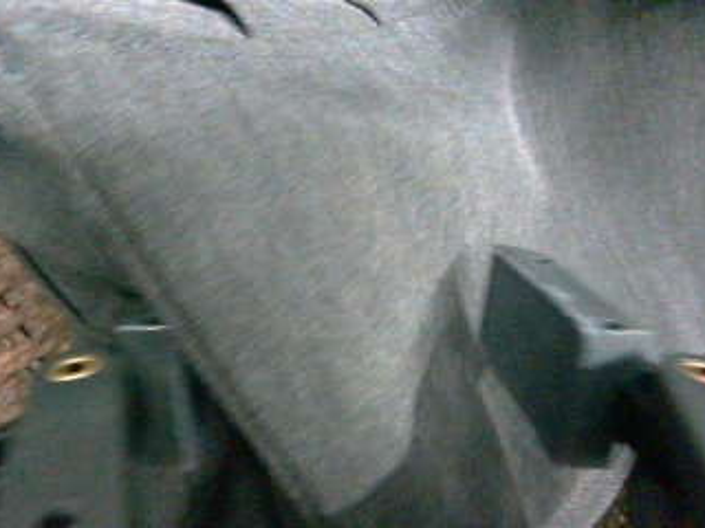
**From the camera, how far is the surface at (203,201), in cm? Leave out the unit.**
7.9

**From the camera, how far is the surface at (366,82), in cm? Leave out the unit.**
9.8

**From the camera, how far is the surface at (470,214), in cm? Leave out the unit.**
10.7

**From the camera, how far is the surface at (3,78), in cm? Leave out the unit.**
6.5

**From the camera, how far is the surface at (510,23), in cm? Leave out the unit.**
13.0

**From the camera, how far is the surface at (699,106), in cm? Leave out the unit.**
14.9

